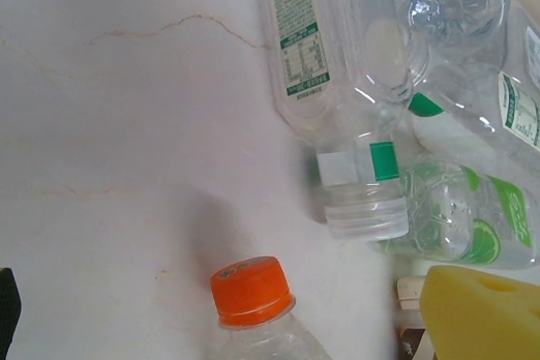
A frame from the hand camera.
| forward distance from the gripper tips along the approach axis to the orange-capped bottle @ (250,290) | 4 cm |
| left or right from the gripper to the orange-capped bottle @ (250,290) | right |
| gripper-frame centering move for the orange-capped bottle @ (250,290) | 1 cm right and 5 cm down |
